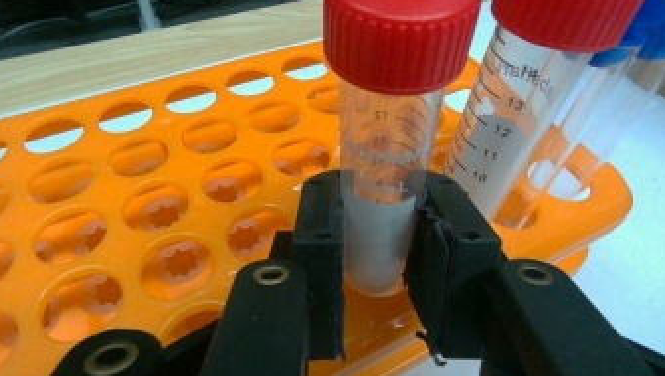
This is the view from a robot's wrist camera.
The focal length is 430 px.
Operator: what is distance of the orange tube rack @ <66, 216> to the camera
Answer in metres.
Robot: 0.119
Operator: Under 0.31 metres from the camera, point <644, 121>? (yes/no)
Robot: yes
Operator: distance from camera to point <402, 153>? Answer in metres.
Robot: 0.064
